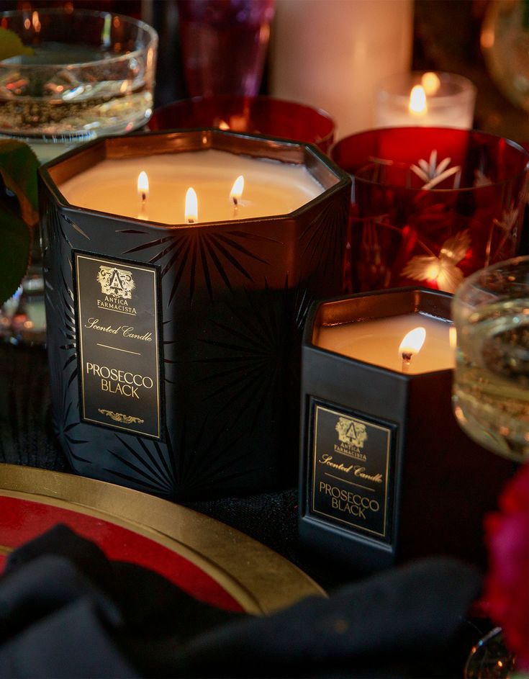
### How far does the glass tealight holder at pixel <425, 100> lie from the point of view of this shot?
87.2cm

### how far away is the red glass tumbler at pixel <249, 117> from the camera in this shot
79.8cm

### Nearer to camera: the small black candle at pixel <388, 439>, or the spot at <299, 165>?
The small black candle at pixel <388, 439>

